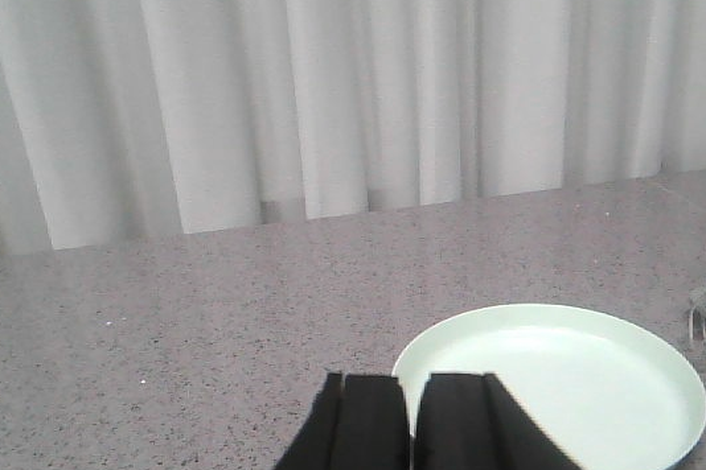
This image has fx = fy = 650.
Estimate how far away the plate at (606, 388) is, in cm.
39.3
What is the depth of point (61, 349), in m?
0.498
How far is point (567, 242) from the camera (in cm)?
62.6
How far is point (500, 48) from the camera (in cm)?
71.2
